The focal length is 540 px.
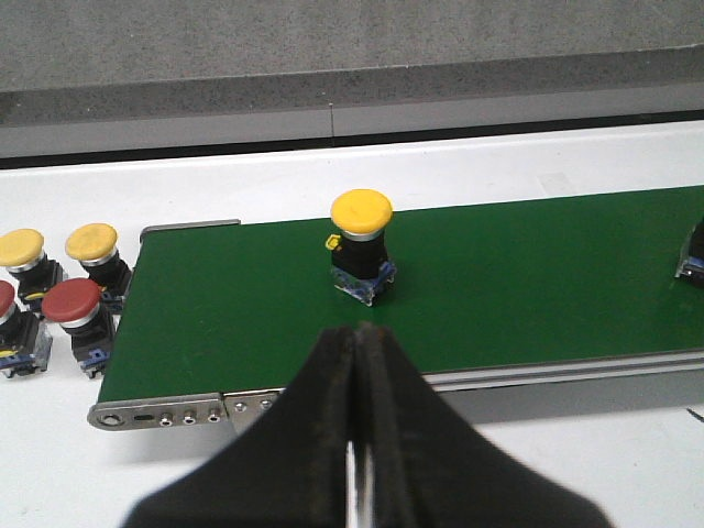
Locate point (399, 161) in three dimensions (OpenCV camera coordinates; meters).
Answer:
(0.051, -0.086, 0.592)

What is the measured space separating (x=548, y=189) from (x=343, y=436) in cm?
51.6

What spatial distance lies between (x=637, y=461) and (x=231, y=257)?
0.309 meters

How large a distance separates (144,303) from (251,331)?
8.2 centimetres

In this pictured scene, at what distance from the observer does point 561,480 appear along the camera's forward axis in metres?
0.348

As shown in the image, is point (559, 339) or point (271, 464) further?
point (559, 339)

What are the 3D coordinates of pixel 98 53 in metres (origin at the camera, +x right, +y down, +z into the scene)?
(-0.274, -0.201, 0.586)

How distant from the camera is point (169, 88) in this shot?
547 mm

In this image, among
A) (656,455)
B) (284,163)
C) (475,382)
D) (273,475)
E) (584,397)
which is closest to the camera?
(273,475)

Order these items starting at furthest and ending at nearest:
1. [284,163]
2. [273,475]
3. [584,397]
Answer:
[284,163] → [584,397] → [273,475]

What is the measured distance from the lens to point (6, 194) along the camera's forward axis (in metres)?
0.574

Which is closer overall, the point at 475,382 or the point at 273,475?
the point at 273,475

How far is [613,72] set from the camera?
1.848ft

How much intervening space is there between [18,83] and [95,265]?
26.0cm

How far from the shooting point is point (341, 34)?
0.599 metres

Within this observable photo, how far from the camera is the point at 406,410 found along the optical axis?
8.1 cm

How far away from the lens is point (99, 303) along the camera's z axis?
381 mm

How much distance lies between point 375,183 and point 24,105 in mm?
364

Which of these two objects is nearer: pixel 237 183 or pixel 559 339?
pixel 559 339

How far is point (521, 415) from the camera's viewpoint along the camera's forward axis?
14.97 inches

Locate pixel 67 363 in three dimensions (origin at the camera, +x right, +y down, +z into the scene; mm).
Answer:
(-222, 96, 423)

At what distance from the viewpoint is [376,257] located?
34.3 centimetres

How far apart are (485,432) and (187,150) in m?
0.438
